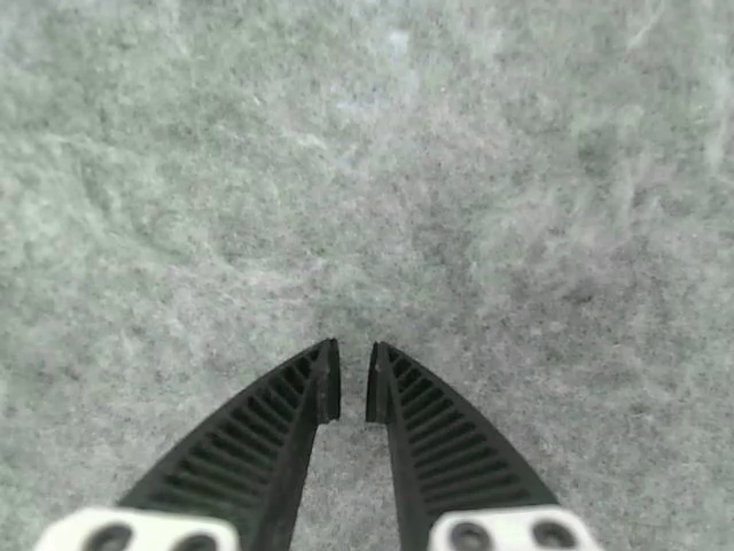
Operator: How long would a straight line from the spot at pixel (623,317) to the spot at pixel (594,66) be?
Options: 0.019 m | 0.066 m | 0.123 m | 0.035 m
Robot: 0.066 m
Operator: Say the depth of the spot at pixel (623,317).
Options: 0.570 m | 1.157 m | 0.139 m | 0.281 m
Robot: 0.139 m
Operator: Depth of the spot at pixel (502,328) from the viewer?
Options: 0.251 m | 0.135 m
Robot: 0.135 m
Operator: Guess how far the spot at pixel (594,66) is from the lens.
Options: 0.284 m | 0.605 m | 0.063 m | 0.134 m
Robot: 0.134 m
